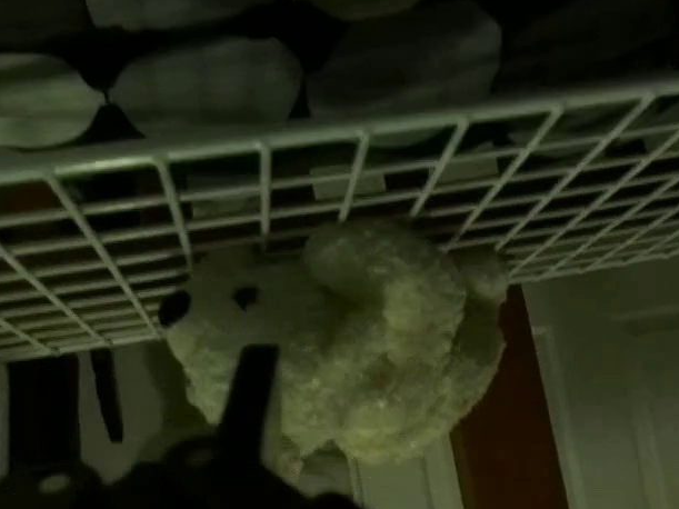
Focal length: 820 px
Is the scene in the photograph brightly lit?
No, it is dim.
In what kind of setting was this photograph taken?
Indoors, beneath a wire rack.
Is the spot at pixel <655, 176> farther from the camera than the spot at pixel <581, 101>?
Yes
Could you estimate how far the teddy at <390, 345> is from the camera, in centimetres? A rough figure will do.
30 centimeters, roughly.
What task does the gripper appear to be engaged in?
The gripper appears to be reaching for or handling a fluffy stuffed toy near a wire shelf.
